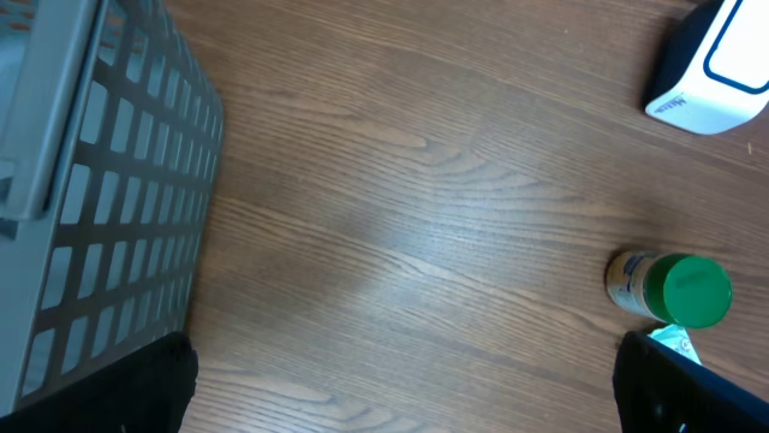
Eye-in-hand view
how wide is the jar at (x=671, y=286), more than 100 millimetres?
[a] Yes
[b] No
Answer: b
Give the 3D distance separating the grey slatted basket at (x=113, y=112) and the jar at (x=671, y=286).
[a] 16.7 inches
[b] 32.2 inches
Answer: a
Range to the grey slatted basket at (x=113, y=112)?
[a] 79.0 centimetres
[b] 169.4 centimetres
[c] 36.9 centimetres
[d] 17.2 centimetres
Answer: d
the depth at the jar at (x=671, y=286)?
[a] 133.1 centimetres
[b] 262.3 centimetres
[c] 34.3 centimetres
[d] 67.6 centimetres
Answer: c
